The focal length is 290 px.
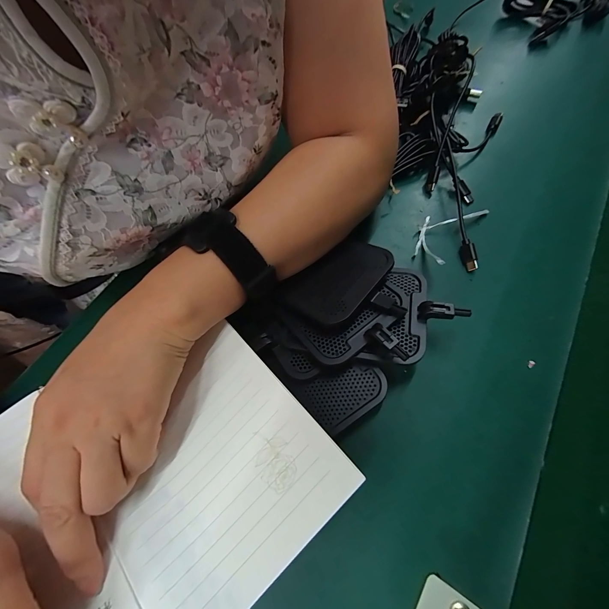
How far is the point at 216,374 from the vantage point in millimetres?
200

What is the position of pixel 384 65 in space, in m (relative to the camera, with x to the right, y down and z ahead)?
(0.053, -0.159, 0.192)

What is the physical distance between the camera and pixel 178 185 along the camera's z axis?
199mm

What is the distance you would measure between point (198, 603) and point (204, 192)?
9.81 inches

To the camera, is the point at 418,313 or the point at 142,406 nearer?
the point at 142,406

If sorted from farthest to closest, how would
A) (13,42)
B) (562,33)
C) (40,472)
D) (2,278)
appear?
(2,278) → (562,33) → (40,472) → (13,42)

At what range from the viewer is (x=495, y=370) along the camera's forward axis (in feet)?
0.69

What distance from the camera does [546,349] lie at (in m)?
0.21

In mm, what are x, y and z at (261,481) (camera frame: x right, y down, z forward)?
(-26, 105, 172)

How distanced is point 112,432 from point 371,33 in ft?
0.90

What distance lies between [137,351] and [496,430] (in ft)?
0.75

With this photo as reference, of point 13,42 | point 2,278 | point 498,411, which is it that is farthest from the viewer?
point 2,278

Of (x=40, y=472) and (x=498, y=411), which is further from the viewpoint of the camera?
(x=498, y=411)

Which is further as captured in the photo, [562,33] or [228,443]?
[562,33]

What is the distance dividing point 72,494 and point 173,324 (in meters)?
0.09

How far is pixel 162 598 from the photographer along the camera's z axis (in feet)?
0.50

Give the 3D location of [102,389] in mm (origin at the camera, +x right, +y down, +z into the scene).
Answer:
(-106, 44, 152)

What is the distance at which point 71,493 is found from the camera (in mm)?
142

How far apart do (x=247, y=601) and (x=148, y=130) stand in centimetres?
27.4

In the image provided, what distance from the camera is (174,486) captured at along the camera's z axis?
0.18 m

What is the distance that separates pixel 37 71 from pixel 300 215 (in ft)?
0.48

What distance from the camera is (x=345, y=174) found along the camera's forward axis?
0.654ft

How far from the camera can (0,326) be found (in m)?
0.47
